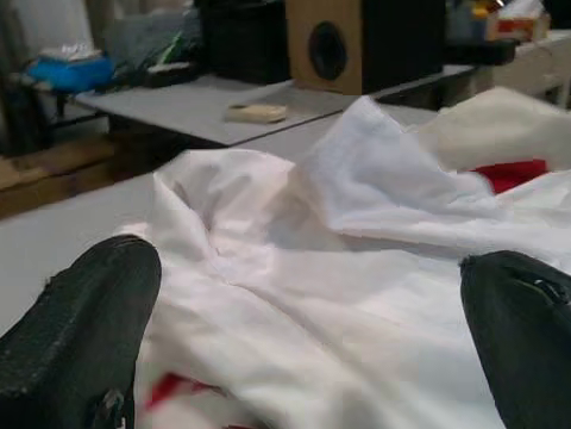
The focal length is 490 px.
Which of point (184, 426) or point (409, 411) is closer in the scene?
point (409, 411)

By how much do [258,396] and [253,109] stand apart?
2.418 ft

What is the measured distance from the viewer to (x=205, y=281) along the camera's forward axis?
218 mm

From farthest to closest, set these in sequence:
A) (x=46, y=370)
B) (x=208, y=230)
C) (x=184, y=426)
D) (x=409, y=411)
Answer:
(x=208, y=230) → (x=184, y=426) → (x=409, y=411) → (x=46, y=370)

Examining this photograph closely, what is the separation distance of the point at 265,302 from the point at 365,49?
79.3 cm

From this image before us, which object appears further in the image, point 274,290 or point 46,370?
point 274,290

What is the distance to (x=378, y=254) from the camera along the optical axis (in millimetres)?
210

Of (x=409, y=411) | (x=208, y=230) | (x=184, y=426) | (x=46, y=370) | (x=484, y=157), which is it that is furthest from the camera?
(x=484, y=157)

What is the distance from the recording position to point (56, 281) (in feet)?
0.249

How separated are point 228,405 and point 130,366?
13.1 centimetres

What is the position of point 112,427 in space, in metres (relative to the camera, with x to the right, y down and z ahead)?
(-0.027, 0.033, 0.075)

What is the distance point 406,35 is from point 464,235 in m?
0.831

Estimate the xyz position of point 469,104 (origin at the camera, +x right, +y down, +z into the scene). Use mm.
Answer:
(162, -97, 445)

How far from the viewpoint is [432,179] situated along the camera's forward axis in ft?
0.743

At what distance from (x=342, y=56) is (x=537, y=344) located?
92.9cm

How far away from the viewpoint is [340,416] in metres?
0.155

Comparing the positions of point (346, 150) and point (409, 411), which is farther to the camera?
point (346, 150)

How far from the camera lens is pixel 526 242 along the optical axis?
21.5 cm

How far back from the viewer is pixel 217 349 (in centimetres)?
18.5

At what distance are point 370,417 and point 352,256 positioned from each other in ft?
0.242

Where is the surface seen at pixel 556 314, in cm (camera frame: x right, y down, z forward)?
(3.9, 1.5, 7.3)

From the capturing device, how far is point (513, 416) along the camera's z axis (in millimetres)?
84

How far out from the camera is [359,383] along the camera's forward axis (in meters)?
0.163
